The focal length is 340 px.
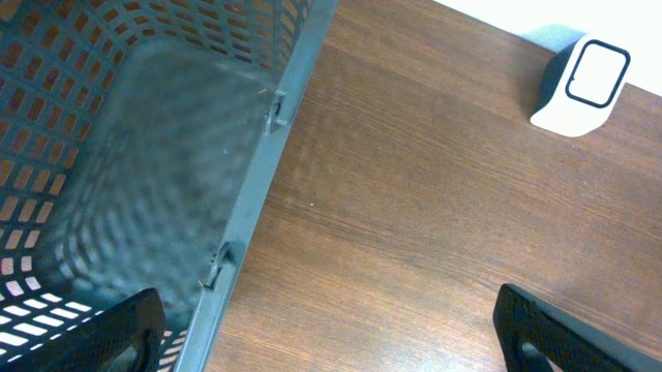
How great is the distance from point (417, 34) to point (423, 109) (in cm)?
12.8

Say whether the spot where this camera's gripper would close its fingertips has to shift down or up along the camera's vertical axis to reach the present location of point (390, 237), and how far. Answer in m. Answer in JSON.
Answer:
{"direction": "down", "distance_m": 0.040}

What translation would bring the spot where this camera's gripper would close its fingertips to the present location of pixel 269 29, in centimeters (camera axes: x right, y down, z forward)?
(-7.5, -22.5, 30.9)

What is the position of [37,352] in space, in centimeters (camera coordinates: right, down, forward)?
(-5.4, 3.0, 6.1)

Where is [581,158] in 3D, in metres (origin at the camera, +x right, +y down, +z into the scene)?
(0.410, -0.047, 0.546)

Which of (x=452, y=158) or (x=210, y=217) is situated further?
(x=452, y=158)

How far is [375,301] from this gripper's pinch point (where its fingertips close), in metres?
0.413

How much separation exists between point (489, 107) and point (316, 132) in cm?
28.6

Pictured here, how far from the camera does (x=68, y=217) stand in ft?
1.464

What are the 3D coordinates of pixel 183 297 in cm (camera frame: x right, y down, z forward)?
(-20.0, 14.8, 45.0)

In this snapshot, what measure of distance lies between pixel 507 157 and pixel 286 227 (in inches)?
14.36

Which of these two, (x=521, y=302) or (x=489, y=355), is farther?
(x=489, y=355)

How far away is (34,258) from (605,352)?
56.8 centimetres

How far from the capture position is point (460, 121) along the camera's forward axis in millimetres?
534

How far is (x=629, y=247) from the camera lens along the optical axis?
1.747 ft

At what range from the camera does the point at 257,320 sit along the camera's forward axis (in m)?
0.463

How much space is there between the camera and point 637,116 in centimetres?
56.6

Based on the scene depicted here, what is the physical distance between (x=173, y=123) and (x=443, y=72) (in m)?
0.424

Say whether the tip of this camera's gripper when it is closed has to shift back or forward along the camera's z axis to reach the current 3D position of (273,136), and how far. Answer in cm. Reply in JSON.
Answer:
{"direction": "forward", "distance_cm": 11.9}

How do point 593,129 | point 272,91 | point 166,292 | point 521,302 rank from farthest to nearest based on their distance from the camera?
point 593,129
point 272,91
point 166,292
point 521,302

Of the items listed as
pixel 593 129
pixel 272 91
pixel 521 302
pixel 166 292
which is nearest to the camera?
pixel 521 302

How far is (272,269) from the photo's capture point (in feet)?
1.556

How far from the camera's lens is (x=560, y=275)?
51.5 cm

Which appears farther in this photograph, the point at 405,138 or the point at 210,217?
the point at 405,138

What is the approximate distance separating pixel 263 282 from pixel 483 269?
1.072 ft

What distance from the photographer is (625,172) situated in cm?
55.0

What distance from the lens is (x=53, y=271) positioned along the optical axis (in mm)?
434
